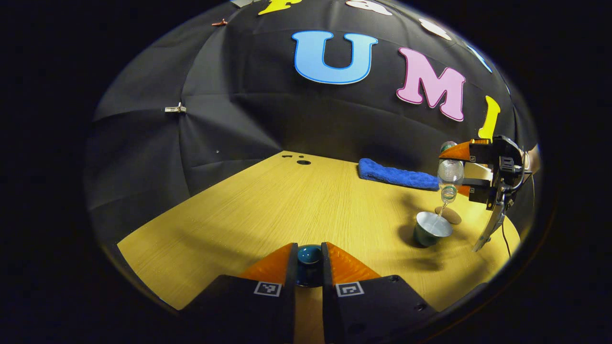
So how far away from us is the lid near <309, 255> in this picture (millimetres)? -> Roughly 119 millimetres
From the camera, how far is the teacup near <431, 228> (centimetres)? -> Roughly 18.8 centimetres
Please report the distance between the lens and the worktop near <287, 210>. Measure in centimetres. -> Roughly 27.4 centimetres
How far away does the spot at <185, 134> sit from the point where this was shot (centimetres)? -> Roughly 47.6 centimetres
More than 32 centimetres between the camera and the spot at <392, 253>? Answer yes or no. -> No
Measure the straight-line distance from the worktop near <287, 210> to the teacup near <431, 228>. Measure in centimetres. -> Roughly 27.4 centimetres
